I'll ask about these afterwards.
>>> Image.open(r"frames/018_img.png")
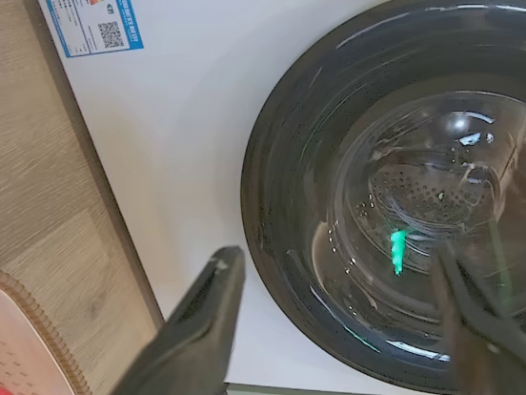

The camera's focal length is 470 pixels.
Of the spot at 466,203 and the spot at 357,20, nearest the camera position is the spot at 357,20.
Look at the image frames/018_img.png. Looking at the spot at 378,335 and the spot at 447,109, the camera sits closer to the spot at 447,109.
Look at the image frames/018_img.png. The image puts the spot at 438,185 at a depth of 0.51 m.
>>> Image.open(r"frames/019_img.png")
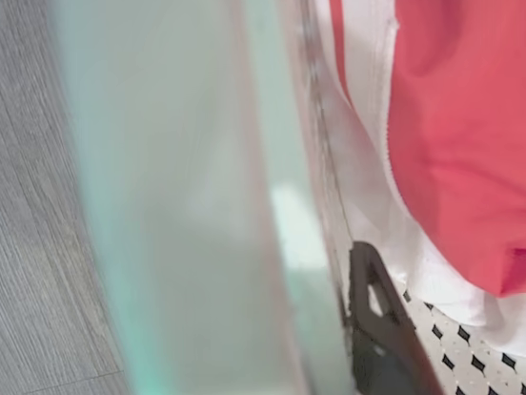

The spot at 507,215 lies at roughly 0.12 m from the camera.
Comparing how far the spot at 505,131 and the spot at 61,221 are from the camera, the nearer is the spot at 505,131.
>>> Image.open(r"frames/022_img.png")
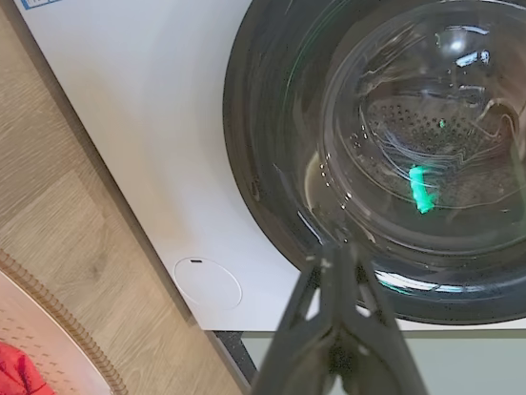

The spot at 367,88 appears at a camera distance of 0.49 m.
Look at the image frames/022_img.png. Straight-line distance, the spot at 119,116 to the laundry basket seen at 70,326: 0.27 m.
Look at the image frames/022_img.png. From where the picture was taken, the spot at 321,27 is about 0.44 m away.
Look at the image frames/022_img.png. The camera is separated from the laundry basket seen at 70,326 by 0.44 m.
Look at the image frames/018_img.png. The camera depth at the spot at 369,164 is 0.53 m.
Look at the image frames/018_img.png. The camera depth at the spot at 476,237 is 0.52 m.
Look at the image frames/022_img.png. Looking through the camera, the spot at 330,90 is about 0.49 m away.
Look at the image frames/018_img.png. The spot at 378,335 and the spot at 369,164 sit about 0.23 m from each other.
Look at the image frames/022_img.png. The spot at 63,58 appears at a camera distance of 0.58 m.
